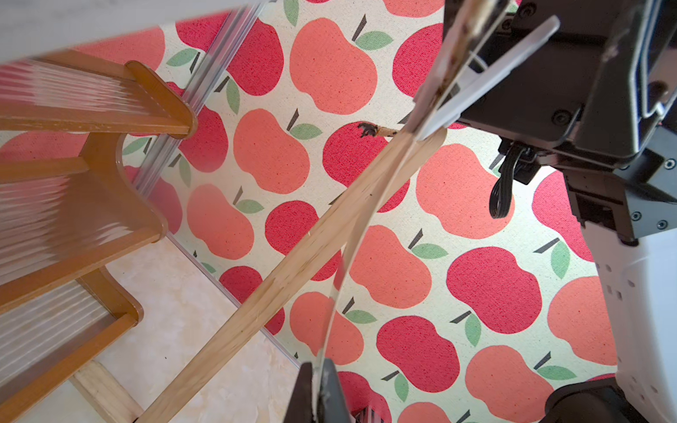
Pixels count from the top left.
Question: Can you estimate how far the surface at (471, 324) is from the surface at (394, 243) (millimetres)? Leave out the unit.
Answer: 223

Question: Depth to the surface at (394, 243), please. Report lengths in millimetres. Leave out the unit.
Answer: 617

Question: From this vantage point, how far off is the surface at (484, 342) (millimetres)? Leave out the unit.
Answer: 633

